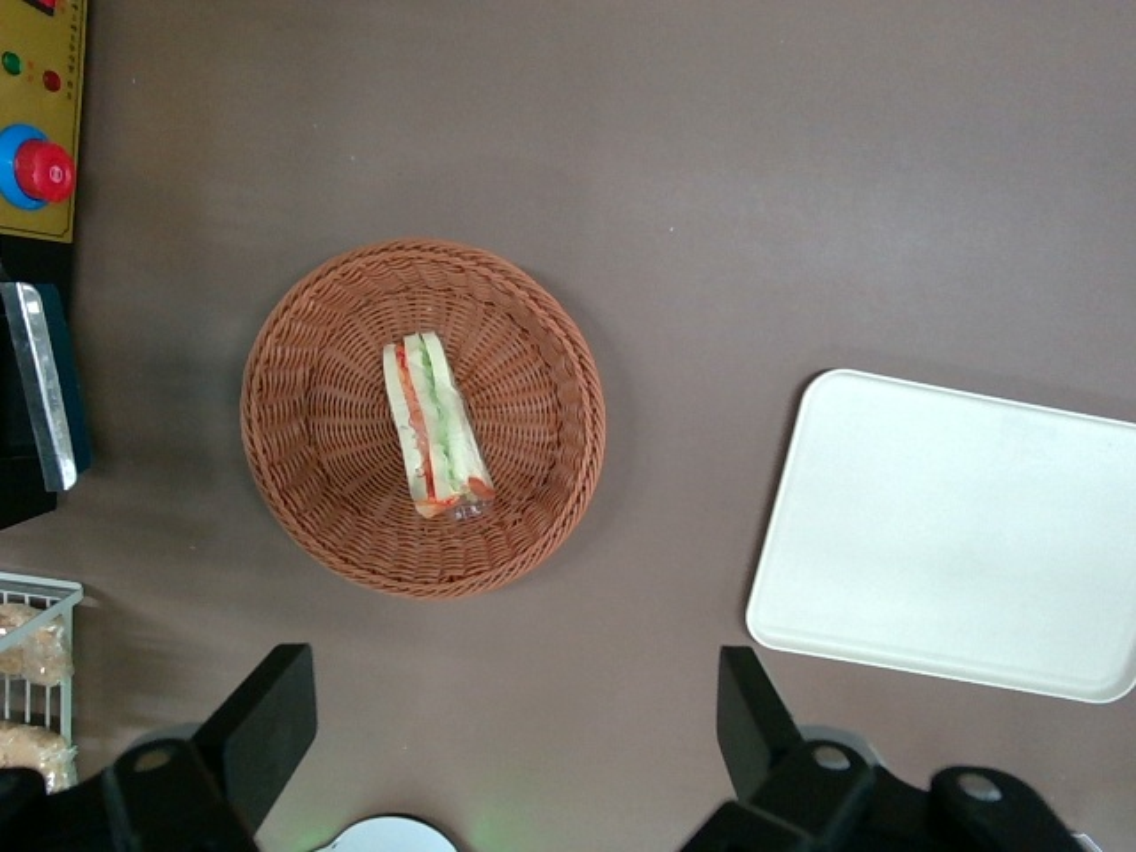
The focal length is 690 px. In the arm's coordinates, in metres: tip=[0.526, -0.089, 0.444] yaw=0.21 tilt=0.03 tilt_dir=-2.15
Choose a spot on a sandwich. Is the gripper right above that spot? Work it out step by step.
Sandwich: at (448, 478)
Where the gripper would land: (565, 404)
Error right in the image: about -0.083 m
Error up in the image: about -0.039 m
Image right, in the arm's axes = (cos(yaw), sin(yaw)) = (cos(0.21), sin(0.21)) = (0.978, 0.208)
Image up, in the arm's axes = (-sin(yaw), cos(yaw)) = (-0.208, 0.978)
Move = error right * image right + error up * image up = -0.083 * (0.978, 0.208) + (-0.039) * (-0.208, 0.978) = (-0.073, -0.055) m
New position = tip + move = (0.526, -0.089) + (-0.073, -0.055) = (0.453, -0.144) m
Distance to move = sqrt((-0.073)^2 + (-0.055)^2) = 0.091 m
Lined up (within 0.02 m)? 0.091 >= 0.02, so no
